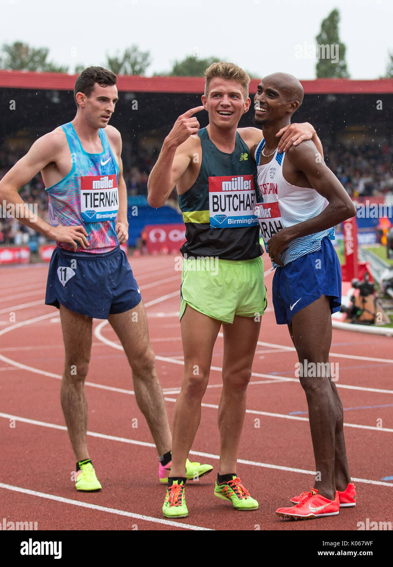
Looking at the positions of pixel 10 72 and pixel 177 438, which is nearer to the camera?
pixel 177 438

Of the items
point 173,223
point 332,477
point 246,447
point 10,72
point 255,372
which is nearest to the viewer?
point 332,477

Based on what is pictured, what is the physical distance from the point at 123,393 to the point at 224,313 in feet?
11.3

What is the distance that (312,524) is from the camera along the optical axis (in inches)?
126

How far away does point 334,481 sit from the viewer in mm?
3484

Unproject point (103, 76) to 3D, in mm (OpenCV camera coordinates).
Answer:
(-545, -1211, 3928)

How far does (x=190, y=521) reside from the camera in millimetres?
3361

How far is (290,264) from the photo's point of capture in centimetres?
345

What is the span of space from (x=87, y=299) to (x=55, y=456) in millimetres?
1355

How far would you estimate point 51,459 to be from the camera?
462 cm

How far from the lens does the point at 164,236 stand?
30.7 metres

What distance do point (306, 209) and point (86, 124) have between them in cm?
148

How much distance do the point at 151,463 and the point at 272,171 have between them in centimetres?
218

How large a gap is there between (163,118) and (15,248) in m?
8.98

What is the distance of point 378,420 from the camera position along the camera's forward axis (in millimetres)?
5312

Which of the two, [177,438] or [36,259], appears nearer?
[177,438]

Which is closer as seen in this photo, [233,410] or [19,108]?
[233,410]

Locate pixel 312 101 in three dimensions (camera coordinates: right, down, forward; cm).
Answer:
(478, -747, 2755)

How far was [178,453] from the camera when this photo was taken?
11.5 feet

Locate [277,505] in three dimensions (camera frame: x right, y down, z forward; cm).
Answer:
(43, 117, 355)

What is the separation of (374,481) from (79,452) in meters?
1.77

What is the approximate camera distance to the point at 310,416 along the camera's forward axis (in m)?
3.35

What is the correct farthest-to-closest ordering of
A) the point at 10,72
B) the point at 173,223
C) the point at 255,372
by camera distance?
the point at 173,223 > the point at 10,72 > the point at 255,372
